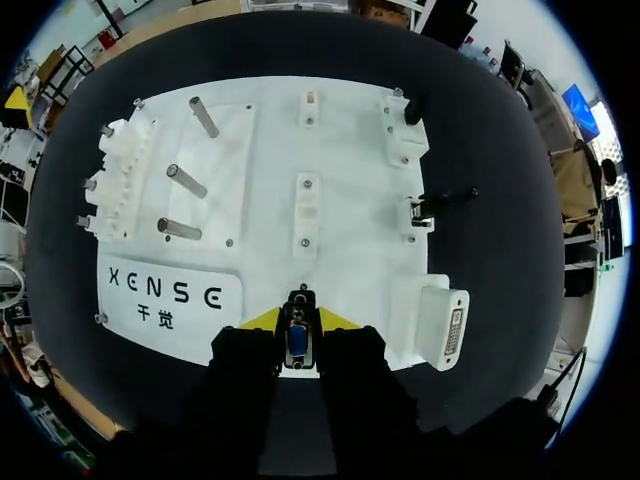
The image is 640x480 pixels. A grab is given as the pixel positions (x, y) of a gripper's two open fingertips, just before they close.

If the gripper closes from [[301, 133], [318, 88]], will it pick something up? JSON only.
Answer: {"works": true}

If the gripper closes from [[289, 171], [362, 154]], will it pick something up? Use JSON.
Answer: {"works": false, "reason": "misses"}

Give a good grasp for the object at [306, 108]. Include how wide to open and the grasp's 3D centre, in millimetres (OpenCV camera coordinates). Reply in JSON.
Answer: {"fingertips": [[271, 111], [343, 107]], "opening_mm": 60, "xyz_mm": [0, -102, 151]}

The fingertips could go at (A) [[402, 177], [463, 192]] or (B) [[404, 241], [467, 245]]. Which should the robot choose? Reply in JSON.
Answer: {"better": "A", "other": "misses"}

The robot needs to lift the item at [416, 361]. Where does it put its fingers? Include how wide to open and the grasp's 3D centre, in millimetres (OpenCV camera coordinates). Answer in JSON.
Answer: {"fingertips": [[436, 176], [440, 233]], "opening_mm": 34, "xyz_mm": [74, -17, 103]}

